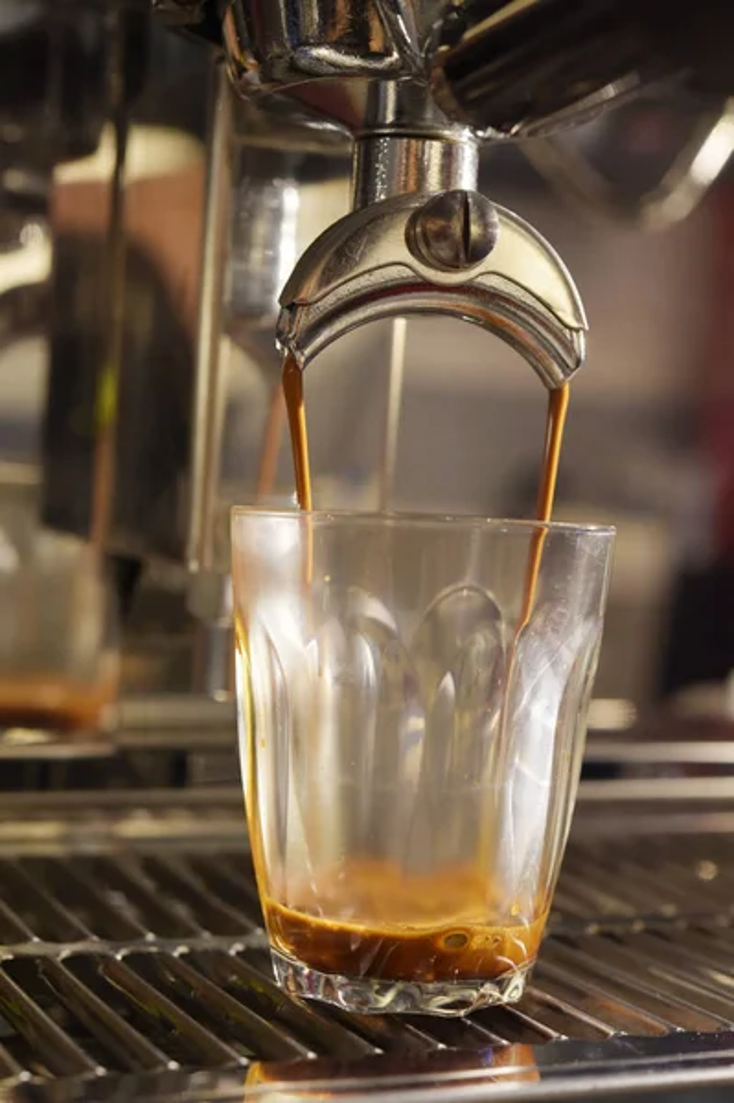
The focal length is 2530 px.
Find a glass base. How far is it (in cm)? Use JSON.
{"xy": [398, 991], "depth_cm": 44.3}
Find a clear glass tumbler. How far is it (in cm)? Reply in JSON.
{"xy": [412, 745], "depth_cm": 44.3}
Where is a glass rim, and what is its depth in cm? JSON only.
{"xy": [425, 521], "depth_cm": 44.1}
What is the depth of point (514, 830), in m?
0.449
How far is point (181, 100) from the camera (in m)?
0.569
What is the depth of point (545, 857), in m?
0.456
